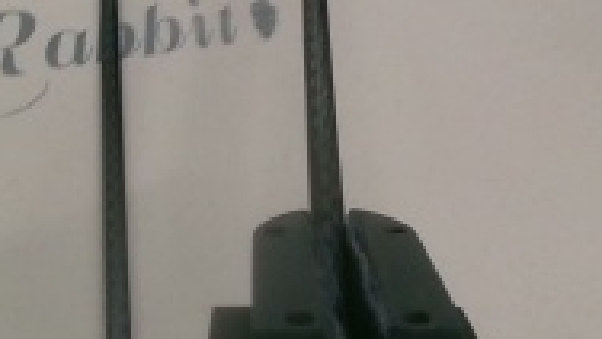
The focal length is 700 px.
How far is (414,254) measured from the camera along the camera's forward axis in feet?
0.311

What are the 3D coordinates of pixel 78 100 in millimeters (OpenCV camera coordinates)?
(-55, -17, 171)

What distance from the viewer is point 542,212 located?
20.9cm

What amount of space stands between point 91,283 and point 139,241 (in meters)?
0.015

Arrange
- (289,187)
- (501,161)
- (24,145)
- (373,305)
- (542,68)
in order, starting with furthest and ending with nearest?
(542,68) → (501,161) → (289,187) → (24,145) → (373,305)

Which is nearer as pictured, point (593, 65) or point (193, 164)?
point (193, 164)

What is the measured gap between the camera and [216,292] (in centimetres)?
15.7

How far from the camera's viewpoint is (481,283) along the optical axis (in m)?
0.187

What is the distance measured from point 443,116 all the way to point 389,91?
19mm

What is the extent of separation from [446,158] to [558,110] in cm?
5.5

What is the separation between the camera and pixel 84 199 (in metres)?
0.157

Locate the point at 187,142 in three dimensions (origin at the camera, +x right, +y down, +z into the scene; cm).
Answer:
(-2.9, -0.7, 17.6)

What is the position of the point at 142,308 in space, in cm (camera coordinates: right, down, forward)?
(-3.5, 3.1, 14.9)

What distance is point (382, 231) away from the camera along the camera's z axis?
0.104m

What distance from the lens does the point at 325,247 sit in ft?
0.334

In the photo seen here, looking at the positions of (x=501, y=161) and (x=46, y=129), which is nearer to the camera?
(x=46, y=129)

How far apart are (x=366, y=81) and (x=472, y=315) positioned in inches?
2.95

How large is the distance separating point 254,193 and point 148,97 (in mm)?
37

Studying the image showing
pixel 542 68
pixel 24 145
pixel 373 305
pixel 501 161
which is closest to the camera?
pixel 373 305

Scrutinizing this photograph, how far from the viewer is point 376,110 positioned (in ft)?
0.674

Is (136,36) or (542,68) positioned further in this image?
(542,68)

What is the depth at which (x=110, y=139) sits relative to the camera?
0.167 metres

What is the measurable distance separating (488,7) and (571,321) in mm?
115
